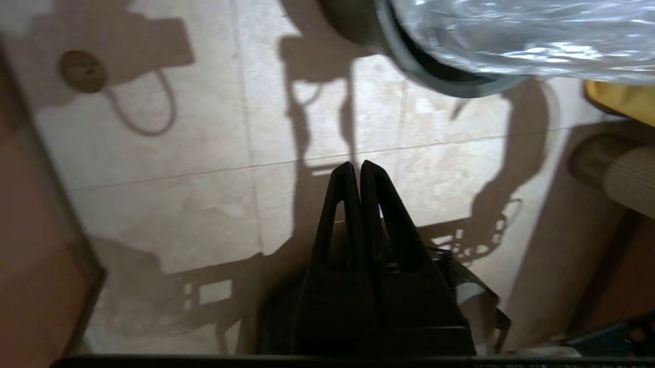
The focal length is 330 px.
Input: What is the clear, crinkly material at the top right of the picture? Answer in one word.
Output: Plastic
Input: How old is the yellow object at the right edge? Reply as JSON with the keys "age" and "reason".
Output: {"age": null, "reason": "The photo doesn't show how old it is."}
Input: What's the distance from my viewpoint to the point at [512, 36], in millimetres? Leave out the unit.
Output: 259
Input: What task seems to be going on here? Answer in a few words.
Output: Possibly putting a bag in a bin
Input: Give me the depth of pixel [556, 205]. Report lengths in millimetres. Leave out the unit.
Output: 939
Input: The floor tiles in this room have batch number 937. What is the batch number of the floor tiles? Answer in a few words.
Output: Batch number 937
